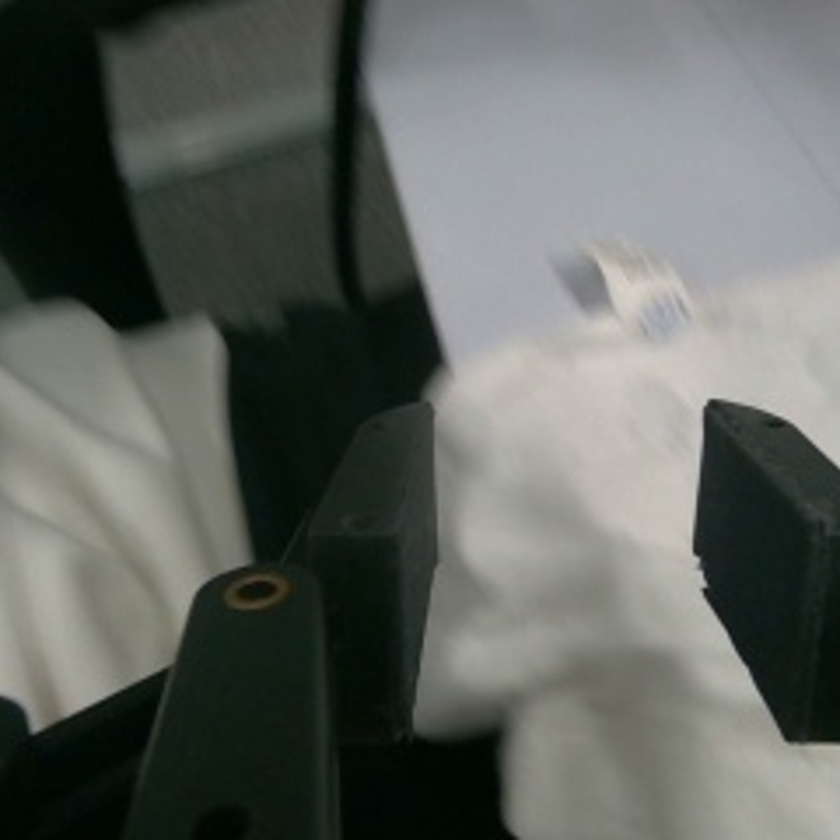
(1) If this photo were printed mirror-reversed across a two-page spread, which page would the white garment at (1, 516) be on, left or right?
(A) right
(B) left
Solution: A
(2) Hooking the small tag at (642, 281) and towing it rightward across the picture would take it which way, away from the centre or toward the centre?
(A) away from the centre
(B) toward the centre
Solution: A
(3) Imagine wiping the image blank with a sideways stroke beginning at the left border. Does the small tag at (642, 281) vanish ahead of the centre point?
(A) no
(B) yes
Solution: A
